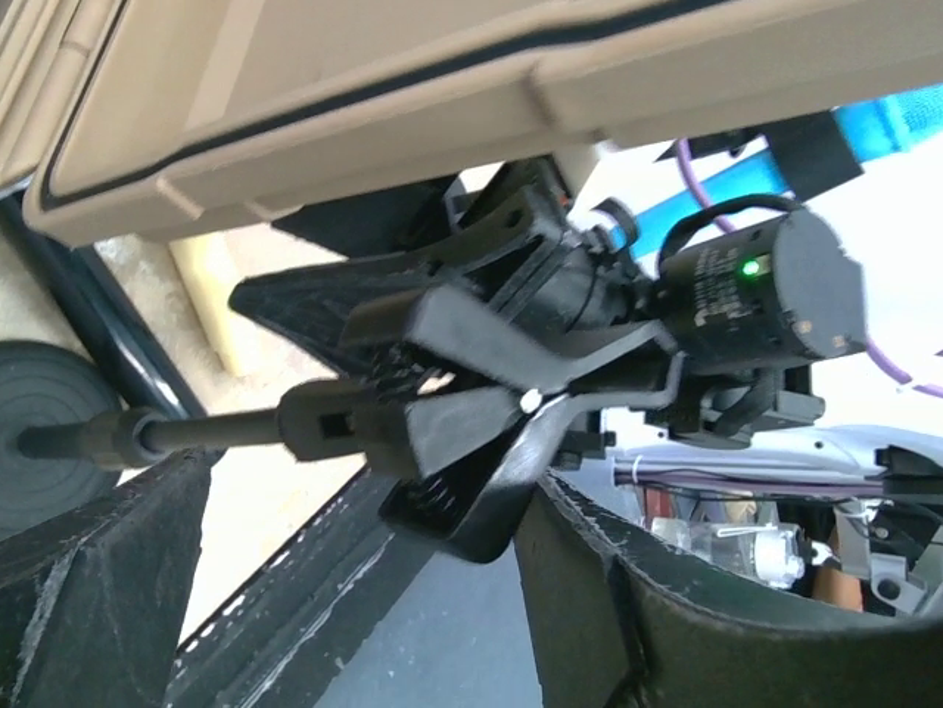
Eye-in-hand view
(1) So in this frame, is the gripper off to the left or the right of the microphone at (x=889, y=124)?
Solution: left
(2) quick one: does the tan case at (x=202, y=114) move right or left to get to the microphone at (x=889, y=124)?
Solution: right
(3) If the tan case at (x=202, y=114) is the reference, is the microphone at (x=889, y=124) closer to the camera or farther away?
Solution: farther
